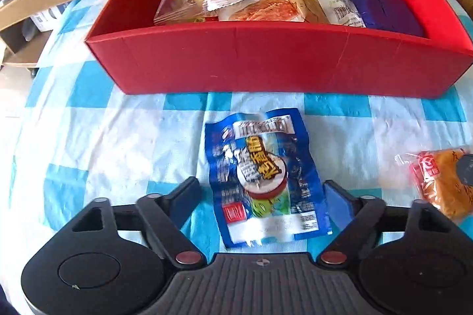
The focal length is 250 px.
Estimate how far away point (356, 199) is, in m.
0.104
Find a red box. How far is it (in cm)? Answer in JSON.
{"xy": [258, 55], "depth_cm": 14.7}
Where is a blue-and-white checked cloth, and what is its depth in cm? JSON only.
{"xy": [90, 140], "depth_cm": 16.8}
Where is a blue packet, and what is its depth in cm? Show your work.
Location: (266, 184)
Edges: (211, 186), (315, 168)
Apparent span = sqrt((315 - 211)^2 + (186 - 168)^2) = 106 px
Real span: about 6.6 cm
Depth = focal length * real span / apparent span = 250 * 6.6 / 106 = 15.6 cm
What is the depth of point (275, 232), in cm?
13.5
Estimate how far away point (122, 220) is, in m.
0.083
